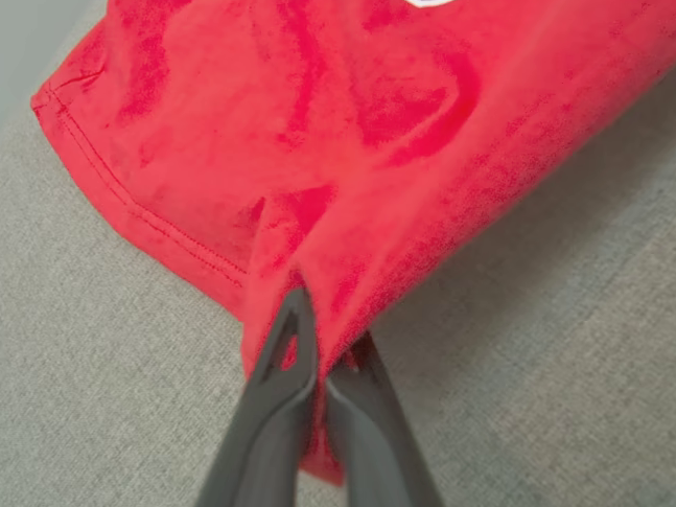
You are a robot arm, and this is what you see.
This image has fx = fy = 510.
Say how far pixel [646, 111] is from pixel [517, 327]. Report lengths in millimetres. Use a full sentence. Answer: Measured point to point, pixel [646, 111] and pixel [517, 327] are 67 millimetres apart.
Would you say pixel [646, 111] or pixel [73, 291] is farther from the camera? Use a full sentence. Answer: From the camera's viewpoint, the farther of pixel [646, 111] and pixel [73, 291] is pixel [73, 291].
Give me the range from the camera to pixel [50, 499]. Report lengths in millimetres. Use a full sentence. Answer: The distance between the lens and pixel [50, 499] is 184 millimetres.
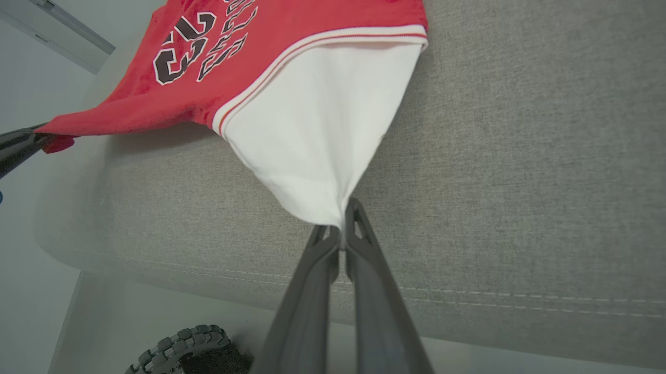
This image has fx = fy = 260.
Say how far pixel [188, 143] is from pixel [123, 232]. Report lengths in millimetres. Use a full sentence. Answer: Measured point to point, pixel [188, 143] and pixel [123, 232] are 135 millimetres apart.
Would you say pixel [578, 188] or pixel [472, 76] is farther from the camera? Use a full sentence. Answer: From the camera's viewpoint, the farther of pixel [578, 188] and pixel [472, 76] is pixel [472, 76].
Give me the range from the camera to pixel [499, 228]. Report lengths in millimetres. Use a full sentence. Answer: The distance between the lens and pixel [499, 228] is 116 millimetres.
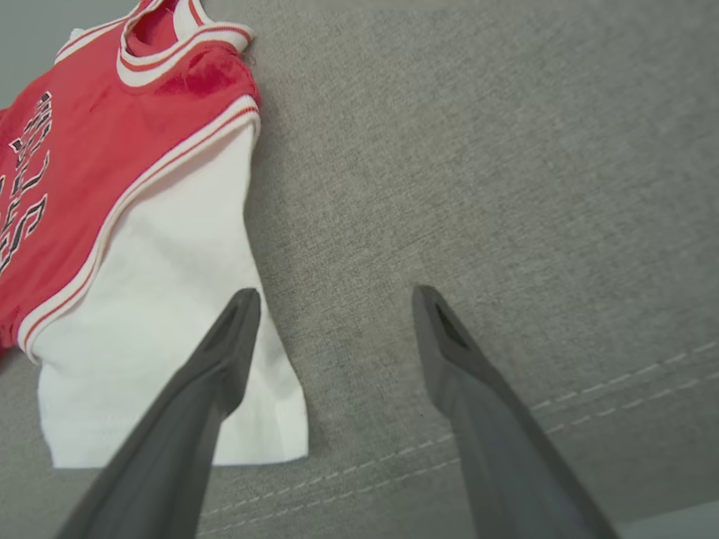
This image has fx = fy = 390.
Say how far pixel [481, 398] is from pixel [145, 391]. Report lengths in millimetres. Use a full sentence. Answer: Measured point to point, pixel [481, 398] and pixel [145, 391] are 119 millimetres apart.
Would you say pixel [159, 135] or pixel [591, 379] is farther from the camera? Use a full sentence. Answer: From the camera's viewpoint, the farther of pixel [159, 135] and pixel [591, 379] is pixel [159, 135].
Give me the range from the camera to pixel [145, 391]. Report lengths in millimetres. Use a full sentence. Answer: The distance between the lens and pixel [145, 391] is 134 millimetres.
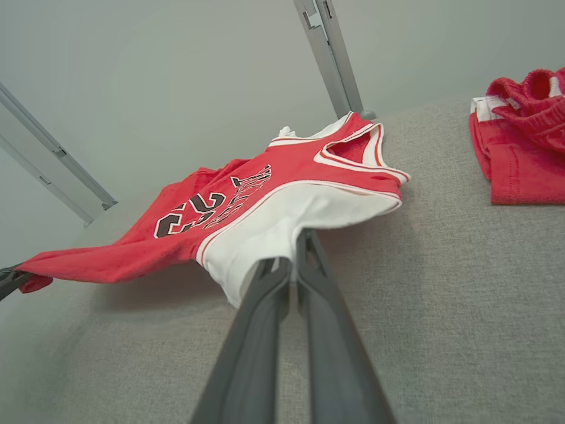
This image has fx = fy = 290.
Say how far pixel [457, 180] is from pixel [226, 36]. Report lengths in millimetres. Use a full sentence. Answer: Measured point to point, pixel [457, 180] and pixel [226, 36] are 612 millimetres apart.
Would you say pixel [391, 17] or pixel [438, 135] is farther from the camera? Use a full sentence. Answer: From the camera's viewpoint, the farther of pixel [391, 17] and pixel [438, 135] is pixel [391, 17].
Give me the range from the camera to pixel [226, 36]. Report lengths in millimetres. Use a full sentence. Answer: The distance between the lens and pixel [226, 36] is 647 millimetres.
